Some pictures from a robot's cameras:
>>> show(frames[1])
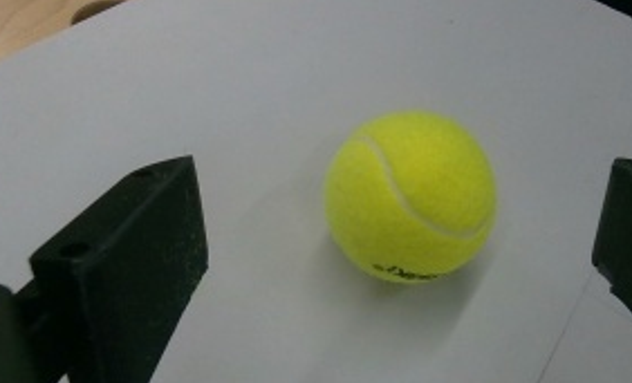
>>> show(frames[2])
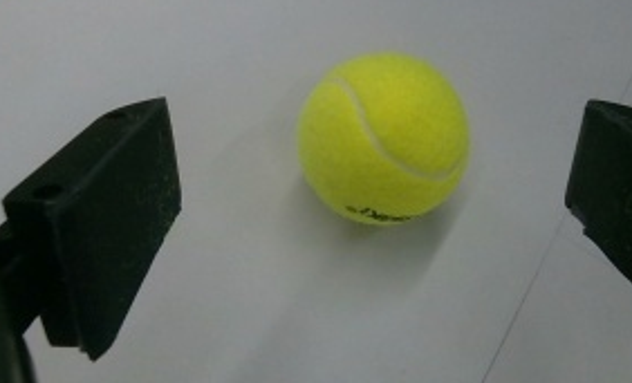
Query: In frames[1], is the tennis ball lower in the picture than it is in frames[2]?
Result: Yes.
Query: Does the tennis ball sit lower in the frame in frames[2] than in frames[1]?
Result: No.
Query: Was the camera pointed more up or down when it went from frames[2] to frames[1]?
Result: Up.
